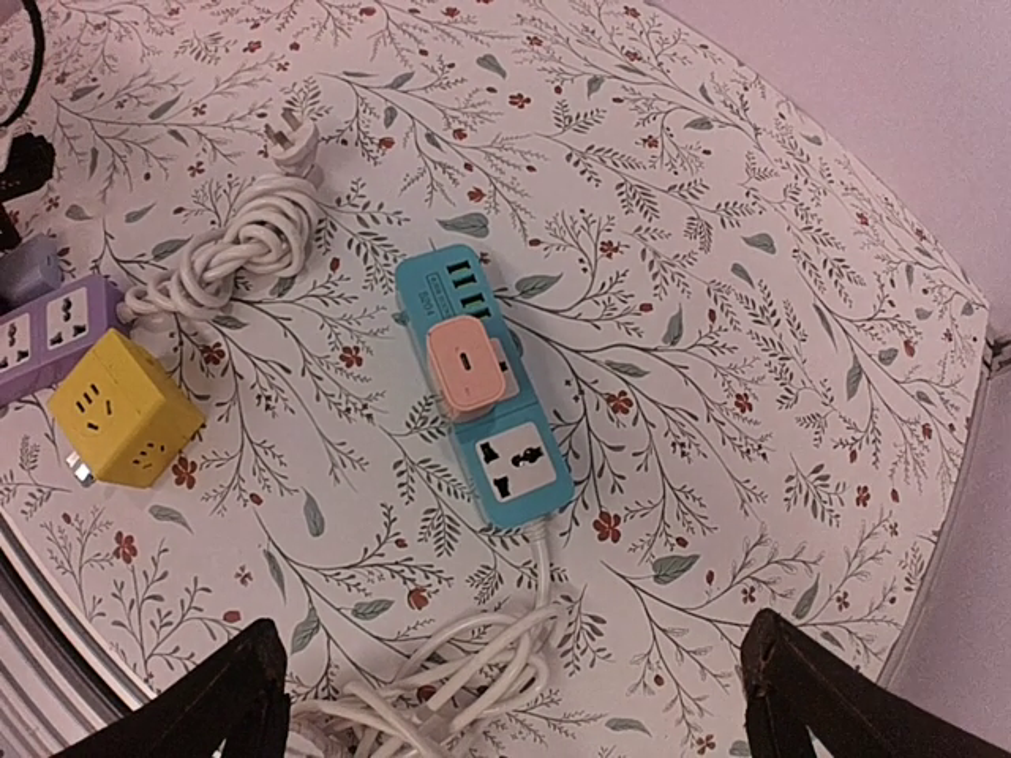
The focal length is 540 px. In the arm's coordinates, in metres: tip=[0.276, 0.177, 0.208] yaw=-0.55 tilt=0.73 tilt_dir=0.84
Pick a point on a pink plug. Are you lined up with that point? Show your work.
Pink plug: pixel (469, 360)
Going straight down, the gripper lands at: (456, 574)
Offset right in the image ≈ 0.004 m
Offset up in the image ≈ 0.100 m
Image right, in the arm's axes = (cos(yaw), sin(yaw)) = (cos(-0.55), sin(-0.55)) = (0.853, -0.523)
Image up, in the arm's axes = (-sin(yaw), cos(yaw)) = (0.523, 0.853)
Move = offset right * image right + offset up * image up = 0.004 * (0.853, -0.523) + 0.100 * (0.523, 0.853) = (0.056, 0.083) m
Goal = tip + move = (0.276, 0.177) + (0.056, 0.083) = (0.332, 0.260) m
Distance to move = sqrt(0.056^2 + 0.083^2) = 0.100 m
Lined up (within 0.02 m)? 0.100 >= 0.02, so no
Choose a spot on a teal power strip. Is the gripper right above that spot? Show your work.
Teal power strip: pixel (496, 431)
Going straight down, the gripper lands at: (456, 574)
Offset right in the image ≈ 0.020 m
Offset up in the image ≈ 0.076 m
Image right, in the arm's axes = (cos(yaw), sin(yaw)) = (cos(-0.55), sin(-0.55)) = (0.853, -0.523)
Image up, in the arm's axes = (-sin(yaw), cos(yaw)) = (0.523, 0.853)
Move = offset right * image right + offset up * image up = 0.020 * (0.853, -0.523) + 0.076 * (0.523, 0.853) = (0.057, 0.054) m
Goal = tip + move = (0.276, 0.177) + (0.057, 0.054) = (0.333, 0.231) m
Distance to move = sqrt(0.057^2 + 0.054^2) = 0.079 m
Lined up (within 0.02 m)? 0.079 >= 0.02, so no
